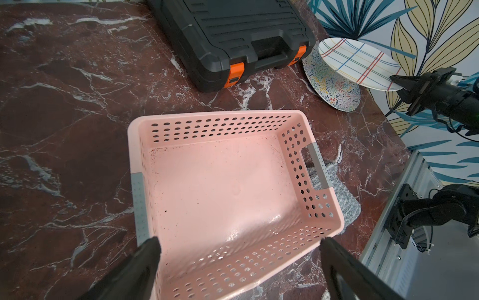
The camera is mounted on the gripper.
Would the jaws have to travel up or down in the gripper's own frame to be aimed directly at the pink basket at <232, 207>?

down

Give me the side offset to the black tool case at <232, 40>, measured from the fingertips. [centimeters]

1.3 centimeters left

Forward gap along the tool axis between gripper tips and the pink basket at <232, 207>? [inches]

approximately 6.3 inches

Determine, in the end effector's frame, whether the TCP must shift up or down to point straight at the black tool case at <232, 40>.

up

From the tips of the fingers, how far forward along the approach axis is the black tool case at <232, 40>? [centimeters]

approximately 31.7 centimeters

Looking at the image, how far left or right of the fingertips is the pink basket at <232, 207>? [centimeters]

1.2 centimeters left

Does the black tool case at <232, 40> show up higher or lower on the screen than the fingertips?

higher

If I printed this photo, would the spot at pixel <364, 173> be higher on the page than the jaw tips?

yes

